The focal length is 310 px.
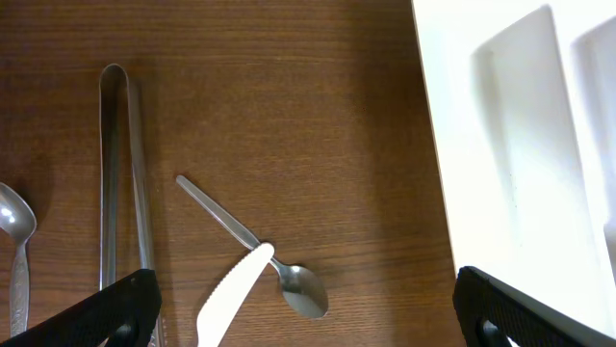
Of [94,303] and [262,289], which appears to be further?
[262,289]

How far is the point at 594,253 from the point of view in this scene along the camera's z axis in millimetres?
190

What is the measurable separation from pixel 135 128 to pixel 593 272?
0.320 metres

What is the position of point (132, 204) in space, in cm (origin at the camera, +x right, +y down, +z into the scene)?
(-12.7, 2.2, 22.3)

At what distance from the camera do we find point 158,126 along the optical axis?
0.752 ft

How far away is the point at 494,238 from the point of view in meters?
0.234

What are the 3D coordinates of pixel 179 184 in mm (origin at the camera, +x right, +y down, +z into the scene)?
(-94, 7, 226)

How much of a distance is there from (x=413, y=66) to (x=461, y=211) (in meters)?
0.117

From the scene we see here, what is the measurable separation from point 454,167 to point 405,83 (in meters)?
0.075

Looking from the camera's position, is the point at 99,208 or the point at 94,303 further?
the point at 99,208

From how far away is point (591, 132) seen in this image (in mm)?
243

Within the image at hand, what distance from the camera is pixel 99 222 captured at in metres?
0.220

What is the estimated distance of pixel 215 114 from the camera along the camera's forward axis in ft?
0.763

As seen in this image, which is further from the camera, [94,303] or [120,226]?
[120,226]

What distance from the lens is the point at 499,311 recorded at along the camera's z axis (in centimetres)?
7.4

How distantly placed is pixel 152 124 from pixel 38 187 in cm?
9.1

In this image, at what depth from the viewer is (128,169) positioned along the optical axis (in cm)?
22.5
